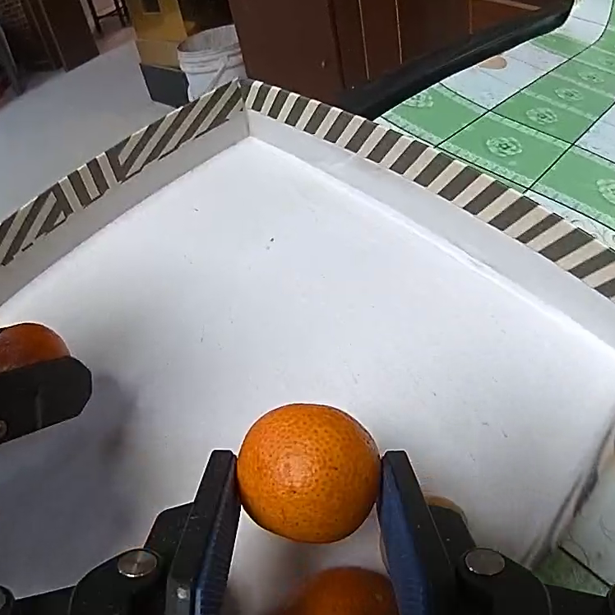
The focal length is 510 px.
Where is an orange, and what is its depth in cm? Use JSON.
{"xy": [306, 465], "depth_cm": 10.5}
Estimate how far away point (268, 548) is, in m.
0.138
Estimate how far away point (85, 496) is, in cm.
15.4
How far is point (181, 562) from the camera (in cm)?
7.9
